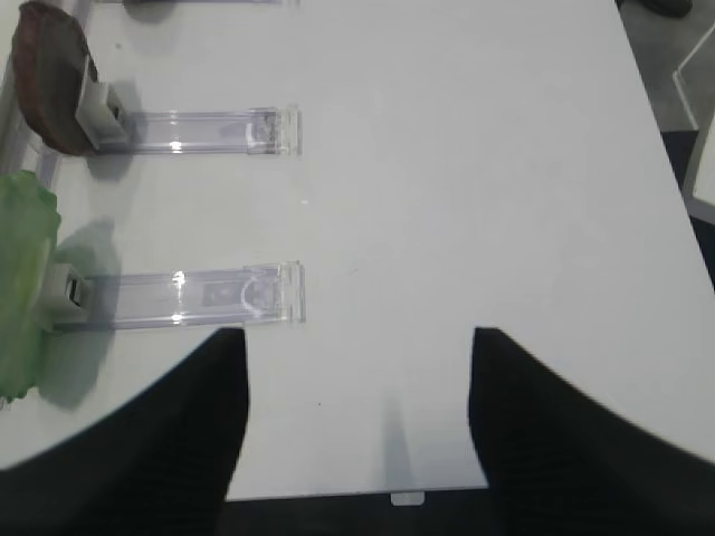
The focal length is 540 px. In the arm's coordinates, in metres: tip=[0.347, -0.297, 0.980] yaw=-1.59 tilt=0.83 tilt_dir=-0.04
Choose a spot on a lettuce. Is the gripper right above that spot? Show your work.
Lettuce: pixel (22, 279)
Going straight down, the gripper lands at: (347, 455)
Offset right in the image ≈ -0.168 m
Offset up in the image ≈ 0.079 m
Image right, in the arm's axes = (cos(yaw), sin(yaw)) = (cos(-1.59), sin(-1.59)) = (-0.019, -1.000)
Image up, in the arm's axes = (-sin(yaw), cos(yaw)) = (1.000, -0.019)
Move = offset right * image right + offset up * image up = -0.168 * (-0.019, -1.000) + 0.079 * (1.000, -0.019) = (0.082, 0.166) m
Goal = tip + move = (0.347, -0.297) + (0.082, 0.166) = (0.429, -0.131) m
Length of the move = sqrt(0.082^2 + 0.166^2) = 0.185 m
Lined up (within 0.02 m)? 0.185 >= 0.02, so no
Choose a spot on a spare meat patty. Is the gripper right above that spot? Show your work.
Spare meat patty: pixel (51, 73)
Going straight down, the gripper lands at: (347, 455)
Offset right in the image ≈ -0.173 m
Offset up in the image ≈ 0.200 m
Image right, in the arm's axes = (cos(yaw), sin(yaw)) = (cos(-1.59), sin(-1.59)) = (-0.019, -1.000)
Image up, in the arm's axes = (-sin(yaw), cos(yaw)) = (1.000, -0.019)
Move = offset right * image right + offset up * image up = -0.173 * (-0.019, -1.000) + 0.200 * (1.000, -0.019) = (0.203, 0.169) m
Goal = tip + move = (0.347, -0.297) + (0.203, 0.169) = (0.550, -0.128) m
Length of the move = sqrt(0.203^2 + 0.169^2) = 0.264 m
Lined up (within 0.02 m)? 0.264 >= 0.02, so no
